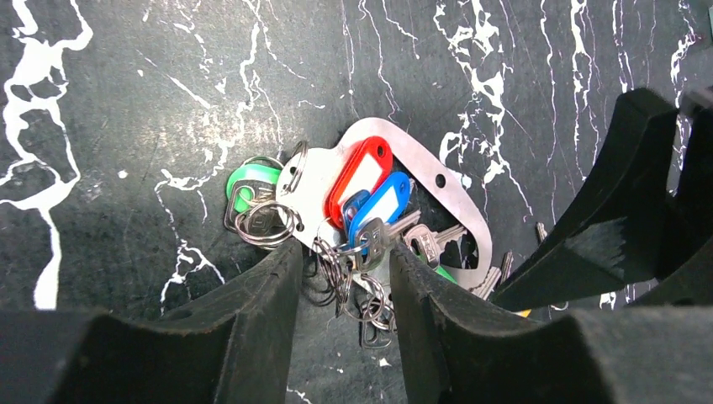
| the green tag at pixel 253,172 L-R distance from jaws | 39 millimetres to the left |
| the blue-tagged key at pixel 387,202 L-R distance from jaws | 20 millimetres to the right |
